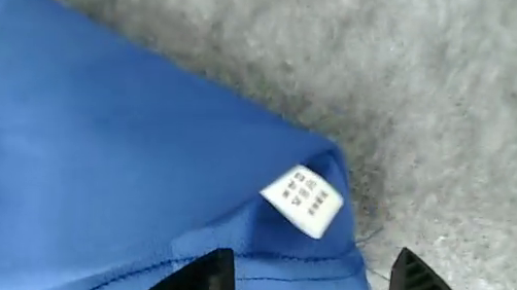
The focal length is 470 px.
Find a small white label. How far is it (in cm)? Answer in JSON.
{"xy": [303, 201], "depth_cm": 11.3}
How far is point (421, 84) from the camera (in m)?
0.121
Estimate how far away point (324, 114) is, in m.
0.125
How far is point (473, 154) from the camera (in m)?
0.126
